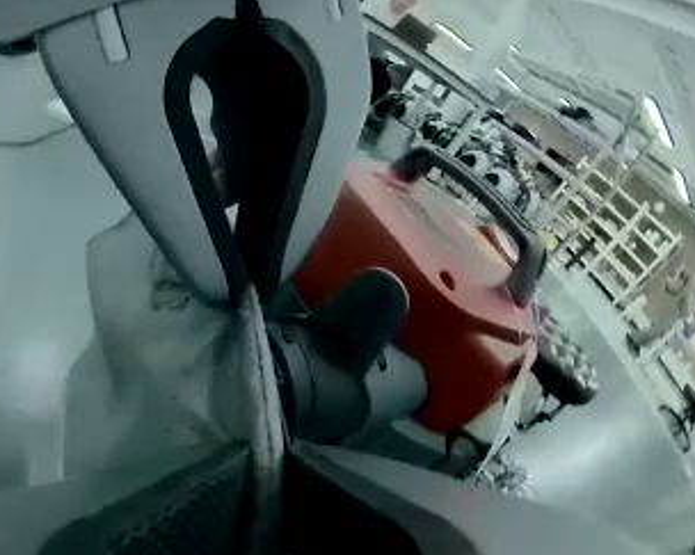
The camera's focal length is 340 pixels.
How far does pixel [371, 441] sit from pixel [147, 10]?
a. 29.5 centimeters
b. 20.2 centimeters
b
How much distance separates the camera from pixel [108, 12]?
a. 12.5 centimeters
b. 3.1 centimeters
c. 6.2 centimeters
c
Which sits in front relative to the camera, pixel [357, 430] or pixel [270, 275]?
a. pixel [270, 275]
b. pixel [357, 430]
a
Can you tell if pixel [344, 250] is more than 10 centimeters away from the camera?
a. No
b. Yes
b
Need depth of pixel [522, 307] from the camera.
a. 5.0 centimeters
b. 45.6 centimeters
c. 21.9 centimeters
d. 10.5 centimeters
c
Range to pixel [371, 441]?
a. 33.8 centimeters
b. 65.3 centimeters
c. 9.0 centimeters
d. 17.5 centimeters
d
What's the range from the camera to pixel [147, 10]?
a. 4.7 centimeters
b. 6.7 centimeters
b
